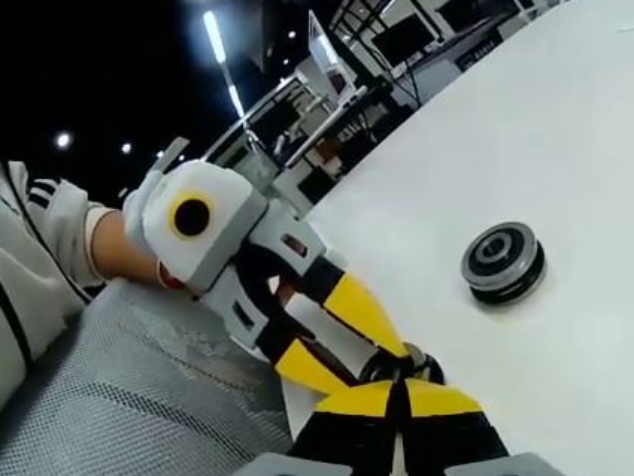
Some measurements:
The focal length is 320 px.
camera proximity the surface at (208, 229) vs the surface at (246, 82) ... surface at (208, 229)
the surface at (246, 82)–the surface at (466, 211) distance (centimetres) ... 535.1
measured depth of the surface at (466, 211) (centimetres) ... 21.4
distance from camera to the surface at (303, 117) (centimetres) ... 384.4
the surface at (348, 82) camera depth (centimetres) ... 70.2
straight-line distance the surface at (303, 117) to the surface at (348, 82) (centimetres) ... 335.9
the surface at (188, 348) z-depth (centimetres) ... 26.7
